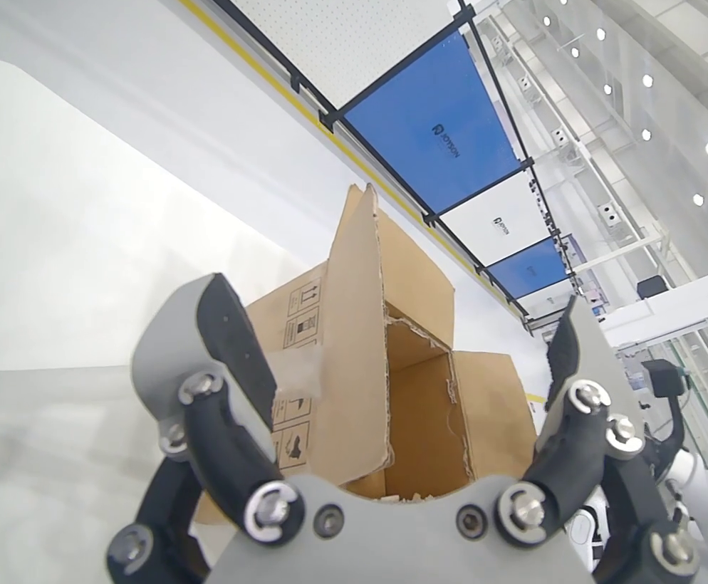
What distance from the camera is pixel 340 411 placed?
24.0 cm

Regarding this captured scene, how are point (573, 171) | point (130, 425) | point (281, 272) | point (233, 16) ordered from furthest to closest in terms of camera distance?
point (573, 171) > point (233, 16) > point (281, 272) > point (130, 425)

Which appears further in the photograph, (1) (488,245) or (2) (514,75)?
(2) (514,75)

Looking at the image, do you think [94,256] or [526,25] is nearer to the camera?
[94,256]

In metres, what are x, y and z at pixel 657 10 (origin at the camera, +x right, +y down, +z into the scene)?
(6.656, -6.317, 6.003)

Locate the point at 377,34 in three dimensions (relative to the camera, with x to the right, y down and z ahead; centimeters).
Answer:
(12.7, -150.2, 189.9)

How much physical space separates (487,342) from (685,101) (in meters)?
7.933

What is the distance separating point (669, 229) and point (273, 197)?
28.956 ft

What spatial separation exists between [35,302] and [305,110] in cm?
225.3

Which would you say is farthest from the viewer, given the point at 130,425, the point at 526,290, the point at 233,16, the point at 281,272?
the point at 526,290

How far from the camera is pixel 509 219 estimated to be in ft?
11.503

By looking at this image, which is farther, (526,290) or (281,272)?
(526,290)

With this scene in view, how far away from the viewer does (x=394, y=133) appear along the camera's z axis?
252.0cm

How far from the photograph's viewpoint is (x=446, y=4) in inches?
69.35

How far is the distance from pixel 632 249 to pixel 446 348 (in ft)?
27.843

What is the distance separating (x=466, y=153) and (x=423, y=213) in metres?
0.797

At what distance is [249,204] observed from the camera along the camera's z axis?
58.59 inches

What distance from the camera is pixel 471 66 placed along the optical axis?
6.819ft

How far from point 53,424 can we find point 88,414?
0.024 metres

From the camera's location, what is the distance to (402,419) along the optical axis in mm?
592

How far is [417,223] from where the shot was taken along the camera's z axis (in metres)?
3.193

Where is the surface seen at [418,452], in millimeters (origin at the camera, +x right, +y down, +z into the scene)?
(104, 261, 547)

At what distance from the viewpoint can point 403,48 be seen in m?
1.974
